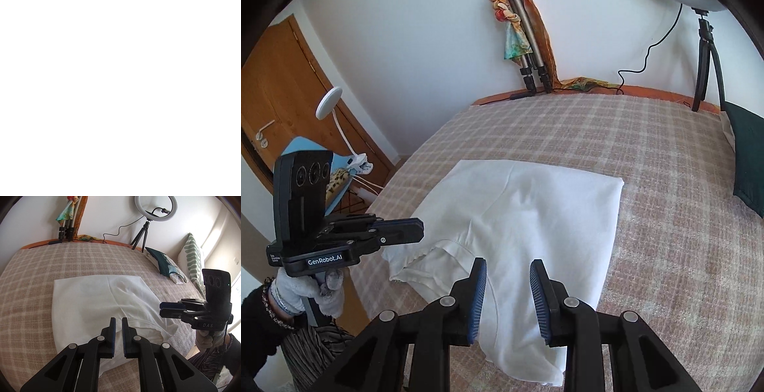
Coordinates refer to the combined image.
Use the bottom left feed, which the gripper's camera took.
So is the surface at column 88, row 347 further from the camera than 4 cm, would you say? Yes
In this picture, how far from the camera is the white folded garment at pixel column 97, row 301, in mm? 174
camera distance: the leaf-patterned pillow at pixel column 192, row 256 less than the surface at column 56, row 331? No
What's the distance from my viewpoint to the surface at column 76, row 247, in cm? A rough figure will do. 32
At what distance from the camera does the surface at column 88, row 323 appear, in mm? 146
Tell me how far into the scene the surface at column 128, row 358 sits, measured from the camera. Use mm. 68
